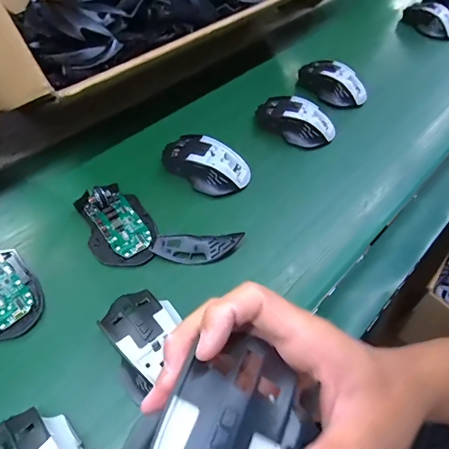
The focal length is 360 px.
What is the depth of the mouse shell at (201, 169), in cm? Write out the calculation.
Edges: (173, 141), (242, 189)
Actual size ≈ 10.9 cm
Size in the image = √((242 − 173)² + (189 − 141)²) = 84 px
Distance = focal length × actual size / size in the image = 360 × 10.9 / 84 = 46.7 cm
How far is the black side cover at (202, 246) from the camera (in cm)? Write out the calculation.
Edges: (149, 249), (236, 246)
Actual size ≈ 9.8 cm
Size in the image = √((236 − 149)² + (249 − 246)²) = 87 px
Distance = focal length × actual size / size in the image = 360 × 9.8 / 87 = 40.6 cm
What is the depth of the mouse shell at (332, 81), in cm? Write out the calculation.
Edges: (304, 65), (363, 104)
Actual size ≈ 11.6 cm
Size in the image = √((363 − 304)² + (104 − 65)²) = 71 px
Distance = focal length × actual size / size in the image = 360 × 11.6 / 71 = 58.8 cm
